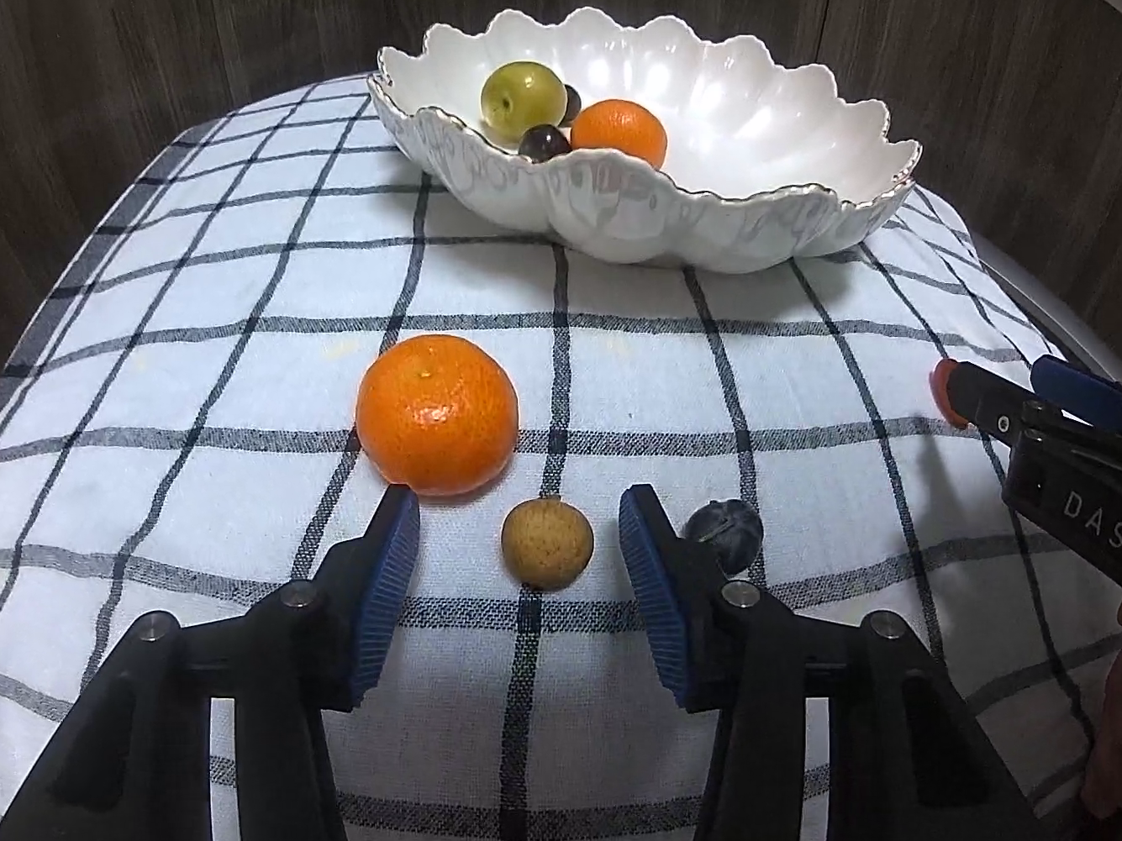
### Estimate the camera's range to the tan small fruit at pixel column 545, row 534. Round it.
roughly 12 cm

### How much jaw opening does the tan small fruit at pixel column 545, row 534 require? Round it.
roughly 2 cm

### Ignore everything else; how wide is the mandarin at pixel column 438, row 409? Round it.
roughly 4 cm

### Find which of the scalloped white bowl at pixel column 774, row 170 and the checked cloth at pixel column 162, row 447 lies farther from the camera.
the scalloped white bowl

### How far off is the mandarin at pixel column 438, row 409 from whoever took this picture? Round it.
roughly 13 cm

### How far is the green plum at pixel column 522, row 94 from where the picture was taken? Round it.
roughly 25 cm

